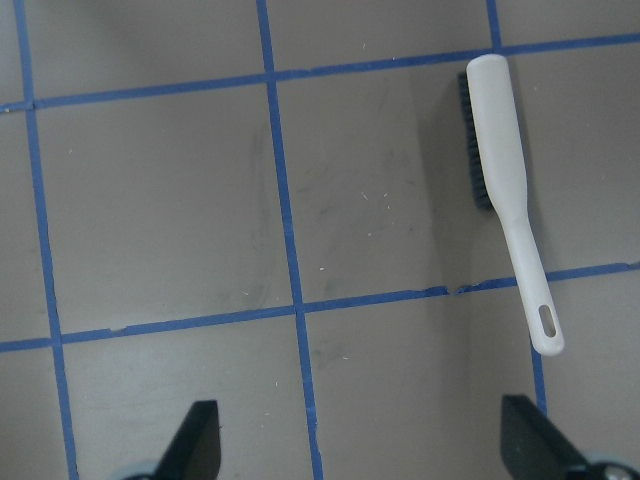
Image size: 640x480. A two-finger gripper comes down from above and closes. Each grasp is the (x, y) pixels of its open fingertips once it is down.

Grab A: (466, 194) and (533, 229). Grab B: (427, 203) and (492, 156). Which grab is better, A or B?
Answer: A

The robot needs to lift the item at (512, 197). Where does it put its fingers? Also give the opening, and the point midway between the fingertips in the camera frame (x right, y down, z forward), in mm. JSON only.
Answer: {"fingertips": [[472, 206], [528, 197]], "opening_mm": 56, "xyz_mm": [173, -38, 448]}

